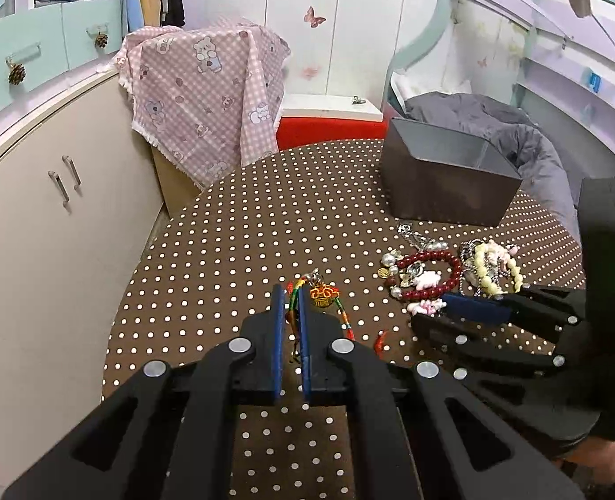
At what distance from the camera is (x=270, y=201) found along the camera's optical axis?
0.26 m

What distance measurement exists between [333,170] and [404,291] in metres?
0.17

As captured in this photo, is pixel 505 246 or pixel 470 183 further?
pixel 505 246

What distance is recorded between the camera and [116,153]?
699 millimetres

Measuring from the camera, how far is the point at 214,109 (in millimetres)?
808

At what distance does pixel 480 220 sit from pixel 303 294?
0.803 feet

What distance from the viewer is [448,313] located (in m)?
0.19

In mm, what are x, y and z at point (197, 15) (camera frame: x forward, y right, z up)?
(961, -571, 1232)

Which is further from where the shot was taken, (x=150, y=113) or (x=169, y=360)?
(x=150, y=113)

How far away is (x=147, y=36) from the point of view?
0.63 metres

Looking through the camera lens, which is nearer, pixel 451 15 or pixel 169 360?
pixel 169 360

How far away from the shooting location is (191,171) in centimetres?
96.4

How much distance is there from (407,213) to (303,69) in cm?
151.1

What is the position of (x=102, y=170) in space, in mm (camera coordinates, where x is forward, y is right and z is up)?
(633, -618, 228)

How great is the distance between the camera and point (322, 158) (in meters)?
0.32

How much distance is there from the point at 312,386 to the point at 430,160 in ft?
0.68

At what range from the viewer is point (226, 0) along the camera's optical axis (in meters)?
0.97

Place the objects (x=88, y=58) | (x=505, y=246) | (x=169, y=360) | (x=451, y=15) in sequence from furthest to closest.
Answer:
(x=451, y=15) > (x=88, y=58) > (x=505, y=246) > (x=169, y=360)

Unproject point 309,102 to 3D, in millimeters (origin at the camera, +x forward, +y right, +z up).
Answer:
(1357, 20, 806)

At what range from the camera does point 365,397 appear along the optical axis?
6.0cm

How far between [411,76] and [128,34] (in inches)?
61.44

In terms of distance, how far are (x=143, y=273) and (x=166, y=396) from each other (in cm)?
16.0

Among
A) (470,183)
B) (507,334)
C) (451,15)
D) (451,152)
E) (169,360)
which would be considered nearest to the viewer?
(169,360)
